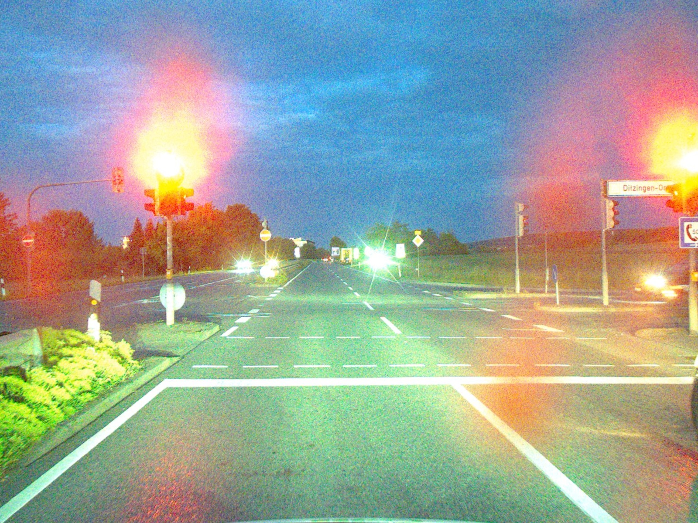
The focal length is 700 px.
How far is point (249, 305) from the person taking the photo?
901 inches

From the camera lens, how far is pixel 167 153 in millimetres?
14510

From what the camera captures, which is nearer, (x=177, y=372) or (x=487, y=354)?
(x=177, y=372)

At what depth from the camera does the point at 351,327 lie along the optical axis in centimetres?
1584

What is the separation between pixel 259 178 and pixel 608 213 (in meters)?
21.4

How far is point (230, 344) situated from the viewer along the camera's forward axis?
41.0 ft

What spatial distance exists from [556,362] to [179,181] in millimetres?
8384

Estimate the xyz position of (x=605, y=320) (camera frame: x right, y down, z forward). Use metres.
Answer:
(6.56, 1.44, 18.26)

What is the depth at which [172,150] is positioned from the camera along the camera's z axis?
1459 centimetres

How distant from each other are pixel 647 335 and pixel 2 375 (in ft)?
40.5

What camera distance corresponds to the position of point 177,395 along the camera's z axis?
784cm

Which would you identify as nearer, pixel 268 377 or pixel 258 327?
pixel 268 377

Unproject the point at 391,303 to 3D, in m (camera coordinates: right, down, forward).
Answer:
(1.47, 1.39, 24.42)

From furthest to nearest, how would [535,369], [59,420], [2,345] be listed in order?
[535,369] → [2,345] → [59,420]

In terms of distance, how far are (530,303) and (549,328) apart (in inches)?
365

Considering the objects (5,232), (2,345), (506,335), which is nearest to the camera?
(2,345)

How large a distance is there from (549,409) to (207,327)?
8558 mm

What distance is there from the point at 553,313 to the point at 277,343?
35.3 ft

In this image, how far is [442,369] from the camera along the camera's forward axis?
9658 mm

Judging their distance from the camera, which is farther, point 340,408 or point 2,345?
point 340,408

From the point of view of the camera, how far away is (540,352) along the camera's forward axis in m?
11.6

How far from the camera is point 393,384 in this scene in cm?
852

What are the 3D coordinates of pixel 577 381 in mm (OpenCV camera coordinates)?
(2862, 1427, 8914)
